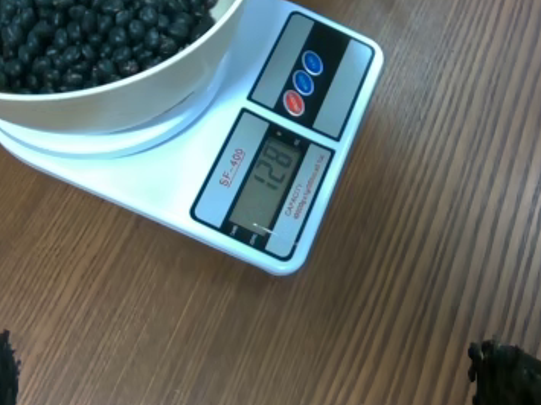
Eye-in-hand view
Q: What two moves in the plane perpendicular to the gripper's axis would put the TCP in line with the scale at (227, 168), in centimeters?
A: It's 1.5 centimeters to the left and 3.0 centimeters down in the gripper's frame.
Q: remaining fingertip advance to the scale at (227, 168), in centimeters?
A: 16.6 centimeters from the fingertips.
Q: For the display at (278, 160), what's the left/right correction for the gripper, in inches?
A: About 0.4 inches to the right, I think.
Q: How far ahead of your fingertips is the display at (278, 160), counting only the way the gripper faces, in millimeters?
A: About 173 millimeters, forward only.
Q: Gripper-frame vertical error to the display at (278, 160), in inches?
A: It's 1.1 inches down in the gripper's frame.
